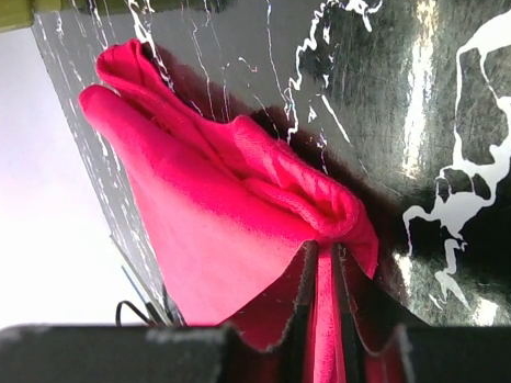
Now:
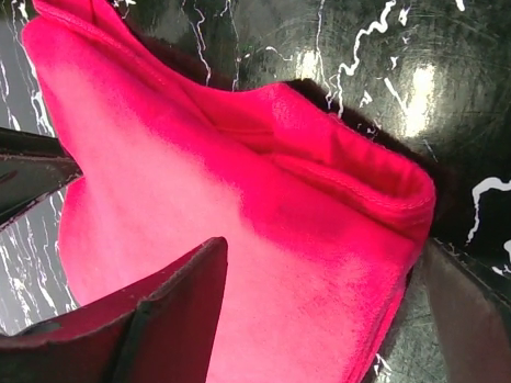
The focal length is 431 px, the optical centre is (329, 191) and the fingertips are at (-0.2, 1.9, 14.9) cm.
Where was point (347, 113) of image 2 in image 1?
[300, 127]
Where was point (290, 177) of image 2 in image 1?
[257, 201]
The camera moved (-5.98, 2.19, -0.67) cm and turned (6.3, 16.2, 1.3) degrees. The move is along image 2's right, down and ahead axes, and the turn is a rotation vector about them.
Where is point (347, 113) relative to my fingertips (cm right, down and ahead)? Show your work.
Same point in image 1: (300, 127)
Lens distortion: small
Corrected for the turn = (300, 127) rotated by (-6.3, -16.2, -1.3) degrees = (172, 175)
Shift in x = 172 - 347 = -175 px
Pixels from centre = 172 - 329 = -157 px
Depth = (focal length * move right - pixels from centre * move ahead) / shift = (431 * (-5.98) - (-157) * (-0.67)) / (-175) = (-2577.38 - 105.19) / (-175) = -2682.57 / (-175) = 15.3 cm
Right of the camera = (x - centre x) * depth / focal length = (347 - 329) * 15.3 / 431 = 0.6 cm
Down from the camera = (y - centre y) * depth / focal length = (113 - 191) * 15.3 / 431 = -2.8 cm
Offset = (right, down, depth) - fingertips = (0.6, -2.8, 15.3) - (-0.2, 1.9, 14.9) = (0.8, -4.7, 0.4) cm
If I closed now, would that point be between the fingertips? no
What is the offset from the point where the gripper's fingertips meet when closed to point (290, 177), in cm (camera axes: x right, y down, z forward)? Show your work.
Same point in image 1: (257, 201)
Lens distortion: small
Corrected for the turn = (257, 201) rotated by (-6.3, -16.2, -1.3) degrees = (121, 256)
Shift in x = 121 - 290 = -169 px
Pixels from centre = 121 - 329 = -208 px
Depth = (focal length * move right - pixels from centre * move ahead) / shift = (431 * (-5.98) - (-208) * (-0.67)) / (-169) = (-2577.38 - 139.36) / (-169) = -2716.74 / (-169) = 16.1 cm
Right of the camera = (x - centre x) * depth / focal length = (290 - 329) * 16.1 / 431 = -1.5 cm
Down from the camera = (y - centre y) * depth / focal length = (177 - 191) * 16.1 / 431 = -0.5 cm
Offset = (right, down, depth) - fingertips = (-1.5, -0.5, 16.1) - (-0.2, 1.9, 14.9) = (-1.3, -2.4, 1.2) cm
If I closed now, would that point be between the fingertips? no
